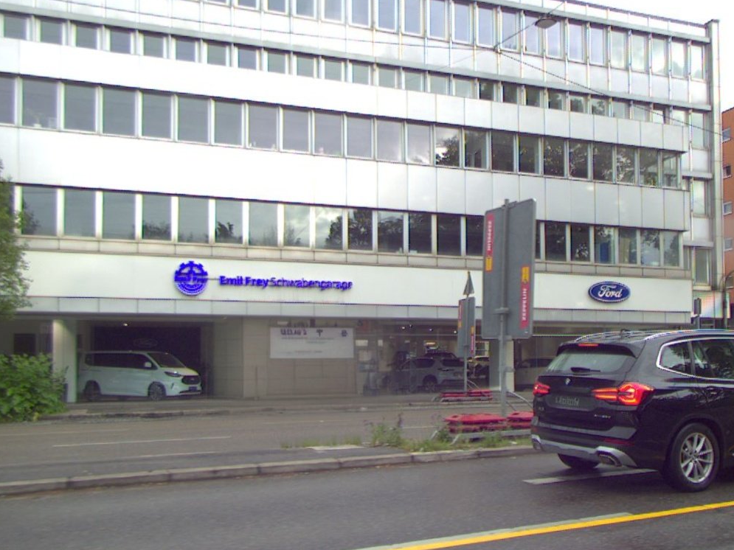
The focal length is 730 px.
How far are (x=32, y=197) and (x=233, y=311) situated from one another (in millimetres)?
8024

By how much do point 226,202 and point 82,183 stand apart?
18.4ft

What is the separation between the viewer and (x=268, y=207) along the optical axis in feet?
95.0

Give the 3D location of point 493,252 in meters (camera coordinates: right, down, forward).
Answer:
(2.01, -0.33, 11.44)

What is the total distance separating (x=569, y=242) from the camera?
34926 mm

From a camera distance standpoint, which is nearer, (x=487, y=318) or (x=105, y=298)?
(x=487, y=318)

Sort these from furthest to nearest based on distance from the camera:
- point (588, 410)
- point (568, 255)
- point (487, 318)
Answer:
point (568, 255) > point (487, 318) > point (588, 410)

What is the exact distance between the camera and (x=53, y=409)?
2081 cm

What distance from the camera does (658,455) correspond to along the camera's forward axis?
22.8 feet

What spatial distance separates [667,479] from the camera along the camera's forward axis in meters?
7.09

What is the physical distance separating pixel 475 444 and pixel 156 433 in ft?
20.7

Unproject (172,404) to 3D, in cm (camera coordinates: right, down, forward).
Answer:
(-583, 377, 2188)

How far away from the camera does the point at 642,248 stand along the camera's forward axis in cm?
3264

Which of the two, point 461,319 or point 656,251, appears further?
point 656,251

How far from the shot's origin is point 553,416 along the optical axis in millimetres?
7649

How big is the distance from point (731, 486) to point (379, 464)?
387cm

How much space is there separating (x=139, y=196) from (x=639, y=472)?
71.1ft

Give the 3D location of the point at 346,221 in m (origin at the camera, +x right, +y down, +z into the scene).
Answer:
(-0.85, -2.16, 31.42)

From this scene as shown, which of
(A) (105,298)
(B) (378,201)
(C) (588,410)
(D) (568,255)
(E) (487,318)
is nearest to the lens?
(C) (588,410)

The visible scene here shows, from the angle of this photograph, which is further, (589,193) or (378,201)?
(589,193)

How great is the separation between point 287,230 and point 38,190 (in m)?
10.2

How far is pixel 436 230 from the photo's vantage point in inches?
1434

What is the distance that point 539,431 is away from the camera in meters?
7.54
